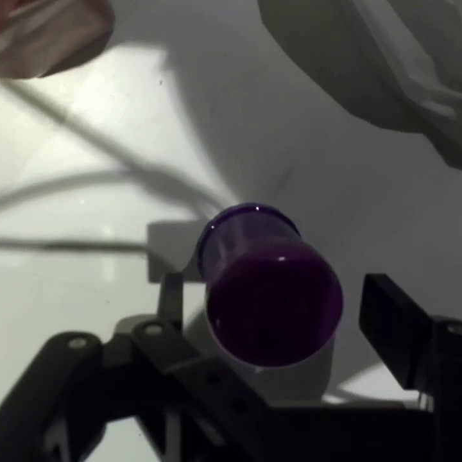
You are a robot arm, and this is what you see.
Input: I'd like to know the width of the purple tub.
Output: Approx. 1.6 inches.
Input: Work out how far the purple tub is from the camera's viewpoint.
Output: Approx. 5.8 inches.
